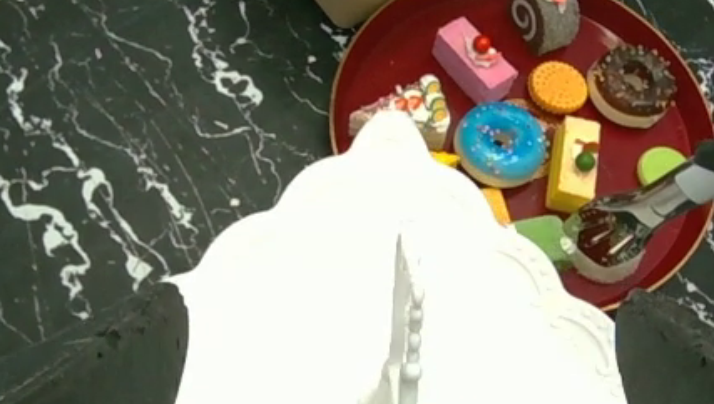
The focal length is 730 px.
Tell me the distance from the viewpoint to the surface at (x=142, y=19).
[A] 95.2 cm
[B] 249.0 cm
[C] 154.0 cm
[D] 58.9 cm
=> [D]
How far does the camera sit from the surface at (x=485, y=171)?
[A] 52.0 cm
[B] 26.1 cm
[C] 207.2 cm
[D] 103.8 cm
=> [A]
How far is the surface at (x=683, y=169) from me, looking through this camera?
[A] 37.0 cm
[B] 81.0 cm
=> [A]
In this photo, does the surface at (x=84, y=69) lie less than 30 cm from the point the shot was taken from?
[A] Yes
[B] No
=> [B]
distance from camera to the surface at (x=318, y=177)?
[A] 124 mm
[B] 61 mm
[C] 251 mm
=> [C]
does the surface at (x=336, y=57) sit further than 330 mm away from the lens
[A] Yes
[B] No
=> [A]
